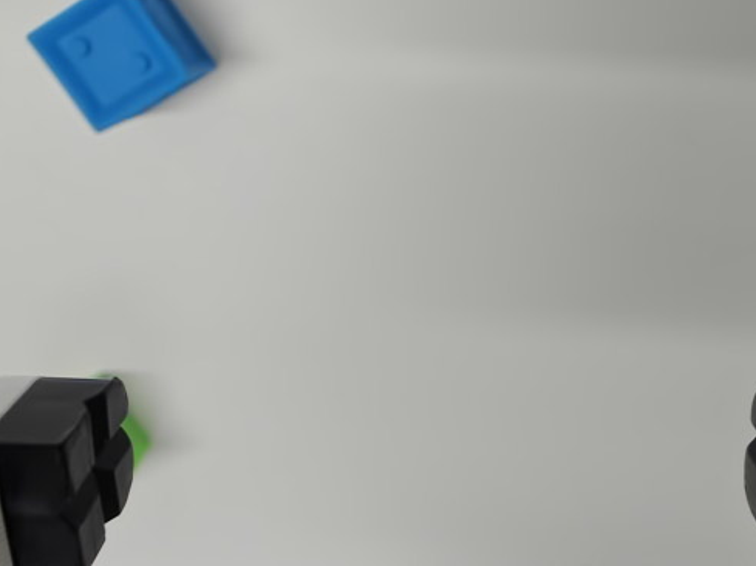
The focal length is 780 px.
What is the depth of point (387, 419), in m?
0.463
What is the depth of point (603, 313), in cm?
45.1
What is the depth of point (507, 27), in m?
0.415
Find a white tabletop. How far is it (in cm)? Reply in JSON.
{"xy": [537, 211], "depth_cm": 43.7}
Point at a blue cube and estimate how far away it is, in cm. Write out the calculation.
Pixel: (119, 50)
Edge pixels: (65, 89), (182, 11)
Size in pixels = sqrt((182 - 65)^2 + (89 - 11)^2) = 141 px
Actual size: about 7.1 cm
Depth = focal length * actual size / size in pixels = 780 * 7.1 / 141 = 39.3 cm
